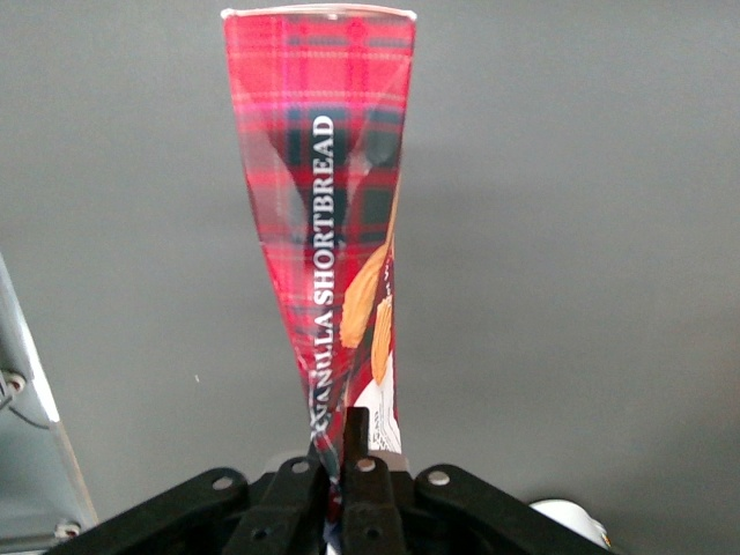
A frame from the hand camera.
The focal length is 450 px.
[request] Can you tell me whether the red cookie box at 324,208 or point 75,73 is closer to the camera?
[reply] The red cookie box at 324,208 is nearer.
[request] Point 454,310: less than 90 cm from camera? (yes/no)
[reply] Yes.
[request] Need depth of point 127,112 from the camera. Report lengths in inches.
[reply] That's 17.0 in.
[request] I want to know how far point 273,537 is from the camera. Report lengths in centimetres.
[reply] It's 8.4 cm away.
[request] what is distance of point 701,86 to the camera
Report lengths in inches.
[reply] I'd estimate 18.4 in.
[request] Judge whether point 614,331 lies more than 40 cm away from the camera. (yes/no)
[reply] Yes.
